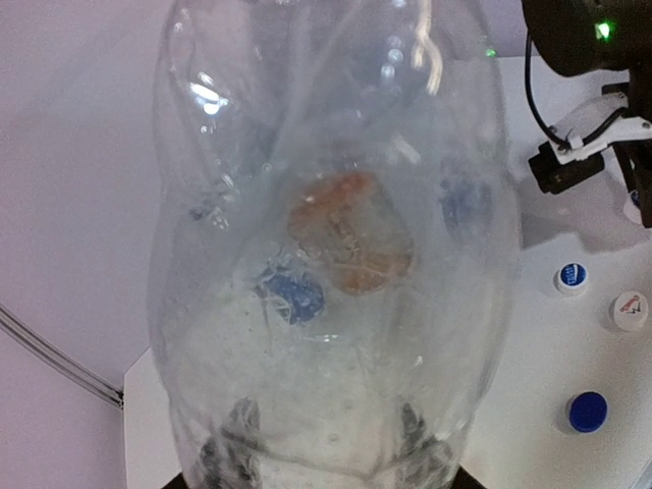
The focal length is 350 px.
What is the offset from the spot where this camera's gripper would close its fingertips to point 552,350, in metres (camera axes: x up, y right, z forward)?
(-0.041, 0.191, 0.144)

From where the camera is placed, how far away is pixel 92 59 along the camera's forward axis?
1.511 ft

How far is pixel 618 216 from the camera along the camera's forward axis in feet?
0.870

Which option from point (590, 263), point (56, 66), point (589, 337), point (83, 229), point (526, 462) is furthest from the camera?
point (83, 229)

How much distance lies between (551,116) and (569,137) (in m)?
0.326

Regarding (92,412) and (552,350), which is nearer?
(552,350)

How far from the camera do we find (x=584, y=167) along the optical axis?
0.607 ft

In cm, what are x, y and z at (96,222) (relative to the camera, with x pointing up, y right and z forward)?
(3.0, -42.4, 55.3)

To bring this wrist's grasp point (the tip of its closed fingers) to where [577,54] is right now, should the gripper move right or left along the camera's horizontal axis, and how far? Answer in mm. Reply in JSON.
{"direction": "right", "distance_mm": 120}

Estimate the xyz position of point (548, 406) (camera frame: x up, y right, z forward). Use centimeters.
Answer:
(-13.1, 17.5, 20.9)

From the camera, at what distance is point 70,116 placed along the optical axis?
47.5 cm

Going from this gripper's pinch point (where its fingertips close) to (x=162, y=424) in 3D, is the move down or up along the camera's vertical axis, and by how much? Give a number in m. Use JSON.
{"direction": "down", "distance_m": 0.247}

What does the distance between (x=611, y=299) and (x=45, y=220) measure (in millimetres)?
822

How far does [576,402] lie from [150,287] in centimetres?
69.9

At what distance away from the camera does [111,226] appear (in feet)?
1.867

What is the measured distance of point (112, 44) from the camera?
468 millimetres

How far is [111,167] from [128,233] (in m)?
0.130

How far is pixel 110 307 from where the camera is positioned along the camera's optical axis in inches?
23.93

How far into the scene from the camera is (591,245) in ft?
0.887

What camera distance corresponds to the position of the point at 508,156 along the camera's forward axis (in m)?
0.425

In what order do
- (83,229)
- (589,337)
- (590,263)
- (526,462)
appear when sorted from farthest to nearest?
(83,229) > (590,263) > (589,337) > (526,462)

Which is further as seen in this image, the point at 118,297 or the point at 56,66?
the point at 118,297

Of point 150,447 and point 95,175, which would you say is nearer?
point 150,447

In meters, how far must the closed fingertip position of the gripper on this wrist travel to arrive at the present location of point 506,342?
0.244

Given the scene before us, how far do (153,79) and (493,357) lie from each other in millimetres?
650

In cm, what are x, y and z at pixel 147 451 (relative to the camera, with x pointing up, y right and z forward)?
(-34.2, -28.3, 43.6)

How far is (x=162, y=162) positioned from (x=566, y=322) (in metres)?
0.640
